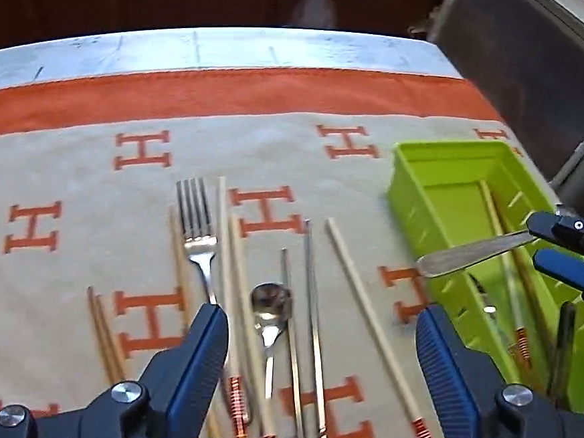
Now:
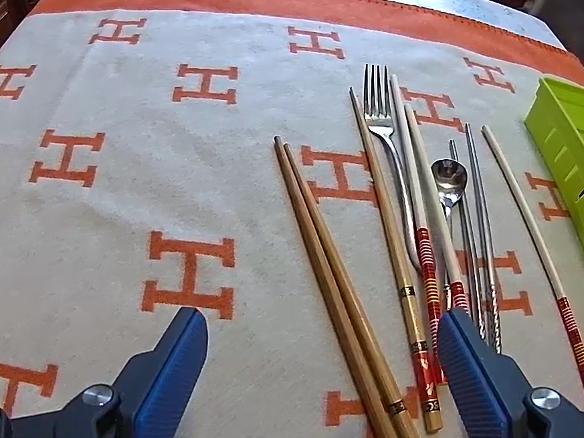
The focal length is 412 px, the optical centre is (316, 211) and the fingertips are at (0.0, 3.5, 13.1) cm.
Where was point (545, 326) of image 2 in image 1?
out of view
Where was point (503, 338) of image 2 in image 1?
out of view
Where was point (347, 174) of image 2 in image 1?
[159, 319]
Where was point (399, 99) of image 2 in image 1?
[222, 210]
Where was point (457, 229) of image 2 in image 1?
[283, 362]
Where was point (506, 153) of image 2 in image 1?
[354, 249]
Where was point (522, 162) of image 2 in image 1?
[377, 254]
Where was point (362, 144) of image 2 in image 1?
[178, 278]
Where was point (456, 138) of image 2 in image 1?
[291, 244]
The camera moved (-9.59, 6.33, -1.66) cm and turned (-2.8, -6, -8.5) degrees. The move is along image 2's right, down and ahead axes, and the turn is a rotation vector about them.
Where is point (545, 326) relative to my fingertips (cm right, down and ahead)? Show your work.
Match in image 1: out of view, so can't triangulate
Depth ≈ 21.8 cm
Right of the camera ≈ 14.1 cm
Down from the camera ≈ 7.1 cm
Offset = (right, down, depth) - fingertips = (14.1, 7.1, 21.8) - (0.0, 3.5, 13.1) = (14.1, 3.6, 8.7) cm
Is that point where the fingertips would close? no
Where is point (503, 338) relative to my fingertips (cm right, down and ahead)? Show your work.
Match in image 1: out of view, so can't triangulate
Depth ≈ 21.0 cm
Right of the camera ≈ 10.7 cm
Down from the camera ≈ 7.2 cm
Offset = (right, down, depth) - fingertips = (10.7, 7.2, 21.0) - (0.0, 3.5, 13.1) = (10.7, 3.7, 7.9) cm
Is that point where the fingertips would close? no
